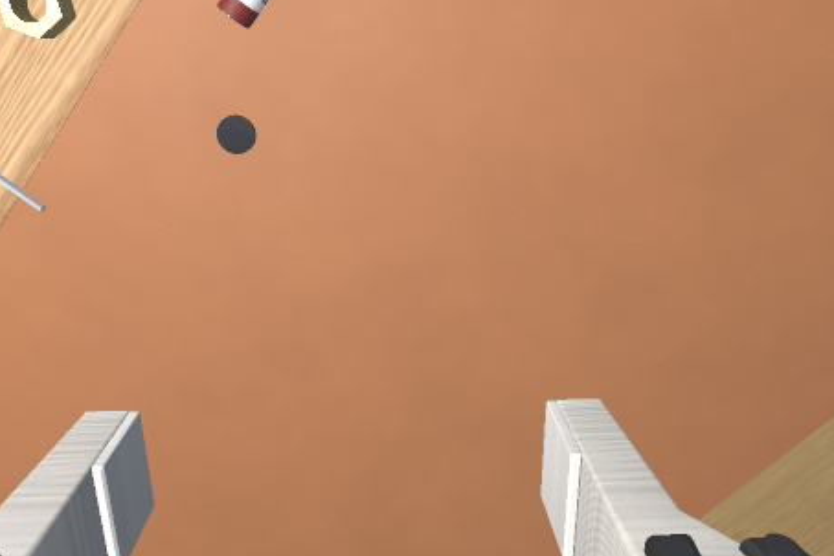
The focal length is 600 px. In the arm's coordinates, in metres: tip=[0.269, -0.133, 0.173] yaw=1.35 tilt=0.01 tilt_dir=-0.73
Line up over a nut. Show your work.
Nut: pixel (19, 4)
Going straight down, the gripper lands at: (372, 180)
Error right in the image ≈ -0.196 m
Error up in the image ≈ 0.107 m
Image right, in the arm's axes = (cos(yaw), sin(yaw)) = (cos(1.35), sin(1.35)) = (0.219, 0.976)
Image up, in the arm's axes = (-sin(yaw), cos(yaw)) = (-0.976, 0.219)
Move = error right · image right + error up · image up = -0.196 · (0.219, 0.976) + 0.107 · (-0.976, 0.219) = (-0.147, -0.168) m
Goal = tip + move = (0.269, -0.133) + (-0.147, -0.168) = (0.122, -0.301) m
Distance to move = √((-0.147)² + (-0.168)²) = 0.223 m
Already lined up (within 0.02 m)? 0.223 ≥ 0.02, so no
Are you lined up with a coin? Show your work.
Coin: pixel (236, 134)
Going straight down, the gripper lands at: (372, 180)
Error right in the image ≈ -0.082 m
Error up in the image ≈ 0.030 m
Image right, in the arm's axes = (cos(yaw), sin(yaw)) = (cos(1.35), sin(1.35)) = (0.219, 0.976)
Image up, in the arm's axes = (-sin(yaw), cos(yaw)) = (-0.976, 0.219)
Move = error right · image right + error up · image up = -0.082 · (0.219, 0.976) + 0.030 · (-0.976, 0.219) = (-0.047, -0.073) m
Goal = tip + move = (0.269, -0.133) + (-0.047, -0.073) = (0.222, -0.206) m
Distance to move = √((-0.047)² + (-0.073)²) = 0.087 m
Lined up (within 0.02 m)? 0.087 ≥ 0.02, so no
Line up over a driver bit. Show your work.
Driver bit: pixel (4, 182)
Going straight down, the gripper lands at: (372, 180)
Error right in the image ≈ -0.226 m
Error up in the image ≈ 0.004 m
Image right, in the arm's axes = (cos(yaw), sin(yaw)) = (cos(1.35), sin(1.35)) = (0.219, 0.976)
Image up, in the arm's axes = (-sin(yaw), cos(yaw)) = (-0.976, 0.219)
Move = error right · image right + error up · image up = -0.226 · (0.219, 0.976) + 0.004 · (-0.976, 0.219) = (-0.053, -0.220) m
Goal = tip + move = (0.269, -0.133) + (-0.053, -0.220) = (0.216, -0.353) m
Distance to move = √((-0.053)² + (-0.220)²) = 0.226 m
Already lined up (within 0.02 m)? 0.226 ≥ 0.02, so no
